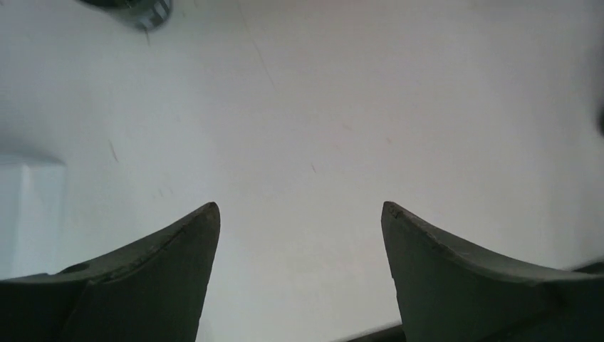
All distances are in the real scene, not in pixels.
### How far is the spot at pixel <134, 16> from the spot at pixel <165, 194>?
194 mm

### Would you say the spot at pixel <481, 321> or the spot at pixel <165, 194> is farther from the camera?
the spot at pixel <165, 194>

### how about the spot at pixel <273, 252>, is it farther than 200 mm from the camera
yes

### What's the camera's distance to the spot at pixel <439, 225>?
414 mm

